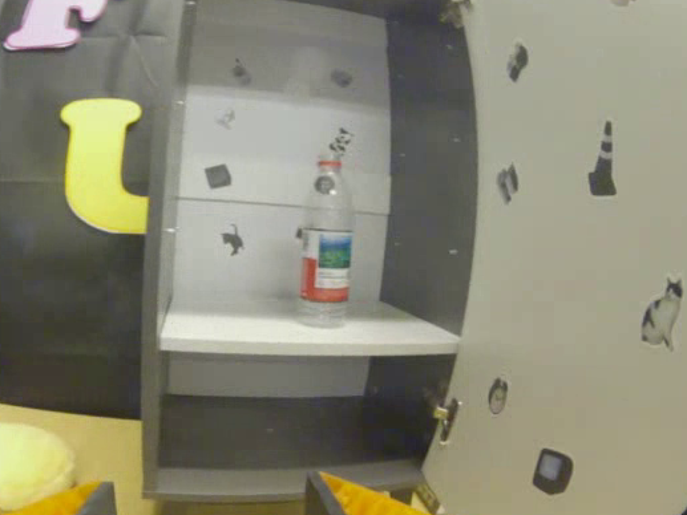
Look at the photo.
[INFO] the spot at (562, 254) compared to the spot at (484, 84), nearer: the spot at (562, 254)
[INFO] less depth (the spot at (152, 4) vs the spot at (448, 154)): the spot at (448, 154)
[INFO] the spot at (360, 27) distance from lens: 74 centimetres
